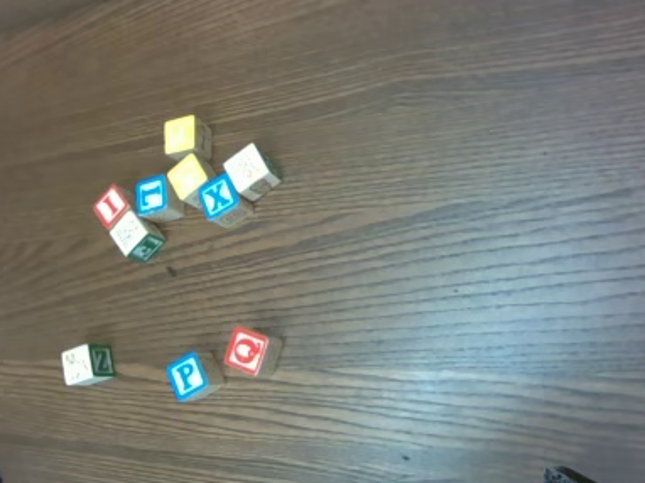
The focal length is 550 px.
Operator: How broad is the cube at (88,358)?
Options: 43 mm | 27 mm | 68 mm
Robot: 43 mm
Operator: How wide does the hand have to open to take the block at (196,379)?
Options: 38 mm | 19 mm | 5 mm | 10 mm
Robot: 38 mm
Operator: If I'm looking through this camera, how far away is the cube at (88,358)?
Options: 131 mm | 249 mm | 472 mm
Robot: 472 mm
